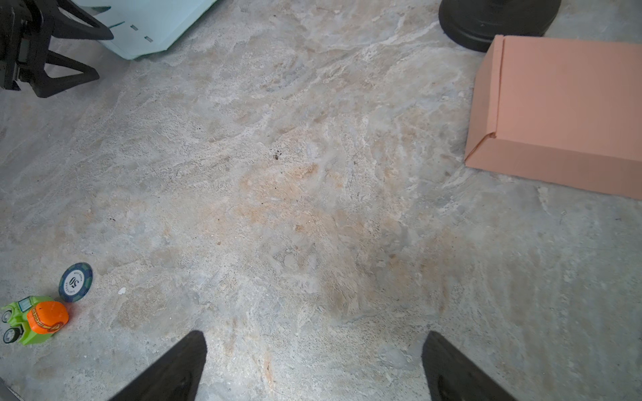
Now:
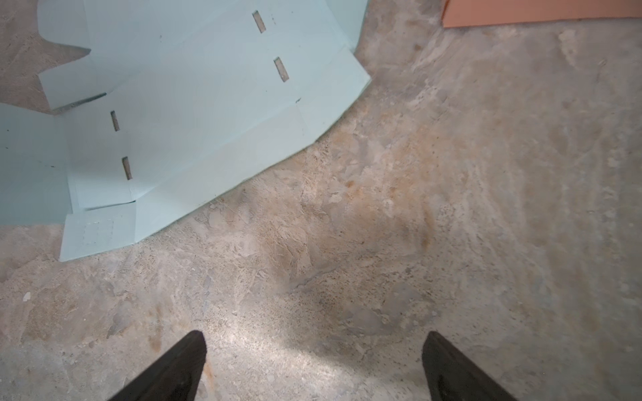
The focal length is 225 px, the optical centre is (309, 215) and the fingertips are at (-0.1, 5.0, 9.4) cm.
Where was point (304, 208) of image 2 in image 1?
[357, 266]
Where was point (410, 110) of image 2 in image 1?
[439, 214]
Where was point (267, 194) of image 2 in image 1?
[331, 250]
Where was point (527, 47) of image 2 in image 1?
[517, 191]
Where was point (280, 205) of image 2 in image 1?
[340, 260]
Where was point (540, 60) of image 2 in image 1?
[525, 202]
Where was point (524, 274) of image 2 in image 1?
[507, 343]
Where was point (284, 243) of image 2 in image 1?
[340, 289]
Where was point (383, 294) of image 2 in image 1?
[409, 340]
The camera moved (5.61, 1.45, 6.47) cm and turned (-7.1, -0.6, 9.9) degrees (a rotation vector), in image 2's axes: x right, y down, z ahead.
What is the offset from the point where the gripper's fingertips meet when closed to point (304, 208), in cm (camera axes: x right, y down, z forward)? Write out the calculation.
Same point in image 1: (357, 266)
Lens distortion: small
Without the rotation = (357, 266) rotated by (7.1, 0.6, -9.9) degrees = (364, 229)
Shift in x = 364 - 304 = 60 px
Pixels from centre = 364 - 309 = 55 px
Depth = (focal length * move right - pixels from centre * move ahead) / shift = (225 * 5.61 - 55 * 6.47) / 60 = (1262.25 - 355.85) / 60 = 906.4 / 60 = 15.1 cm
Right of the camera = (x - centre x) * depth / focal length = (304 - 309) * 15.1 / 225 = -0.3 cm
Down from the camera = (y - centre y) * depth / focal length = (208 - 215) * 15.1 / 225 = -0.5 cm
Offset = (right, down, depth) - fingertips = (-0.3, -0.5, 15.1) - (-0.1, 5.0, 9.4) = (-0.2, -5.5, 5.7) cm
Would closing now pinch that exact spot? no
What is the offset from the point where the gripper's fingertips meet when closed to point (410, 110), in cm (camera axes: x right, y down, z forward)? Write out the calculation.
Same point in image 1: (439, 214)
Lens distortion: small, but non-square pixels can throw off triangulation
Depth ~ 14.3 cm
Right of the camera ~ 6.4 cm
Down from the camera ~ -6.3 cm
Offset = (right, down, depth) - fingertips = (6.4, -6.3, 14.3) - (-0.1, 5.0, 9.4) = (6.5, -11.3, 4.9) cm
Would closing now pinch that exact spot? no
